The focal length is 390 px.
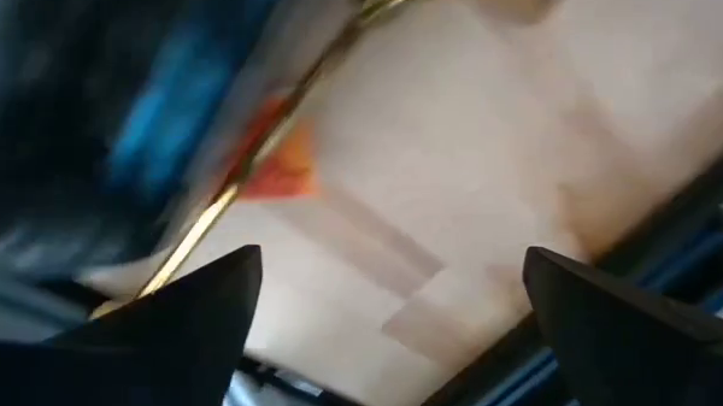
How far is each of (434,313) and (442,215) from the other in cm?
5.6

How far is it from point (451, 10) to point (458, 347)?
164mm

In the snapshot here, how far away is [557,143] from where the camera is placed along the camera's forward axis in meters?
0.160

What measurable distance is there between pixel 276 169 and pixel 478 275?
10.9cm

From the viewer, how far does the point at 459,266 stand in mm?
182

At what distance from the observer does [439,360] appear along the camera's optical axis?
21.2 centimetres

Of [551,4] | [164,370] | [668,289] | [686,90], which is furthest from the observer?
[668,289]

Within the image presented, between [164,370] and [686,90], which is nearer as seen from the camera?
[164,370]

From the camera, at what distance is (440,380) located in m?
0.220

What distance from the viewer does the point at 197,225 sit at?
148mm

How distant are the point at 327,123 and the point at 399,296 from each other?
0.298 feet

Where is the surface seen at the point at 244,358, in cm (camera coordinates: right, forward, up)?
(-5.5, 18.5, -7.3)

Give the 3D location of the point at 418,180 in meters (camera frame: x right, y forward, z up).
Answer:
(0.023, 0.157, 0.009)

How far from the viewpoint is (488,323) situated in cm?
20.4

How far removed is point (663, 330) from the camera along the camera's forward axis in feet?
0.211

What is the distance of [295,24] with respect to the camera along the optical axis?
12.1cm

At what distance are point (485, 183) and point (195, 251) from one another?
12.0 centimetres

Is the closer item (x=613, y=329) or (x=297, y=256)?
(x=613, y=329)

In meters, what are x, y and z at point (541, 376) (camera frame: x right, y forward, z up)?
(0.094, 0.204, -0.090)

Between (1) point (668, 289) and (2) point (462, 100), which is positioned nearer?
(2) point (462, 100)

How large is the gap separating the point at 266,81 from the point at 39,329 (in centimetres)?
13.5

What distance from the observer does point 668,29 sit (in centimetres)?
14.6

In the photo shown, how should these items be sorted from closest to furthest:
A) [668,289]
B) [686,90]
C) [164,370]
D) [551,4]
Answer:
[164,370]
[551,4]
[686,90]
[668,289]
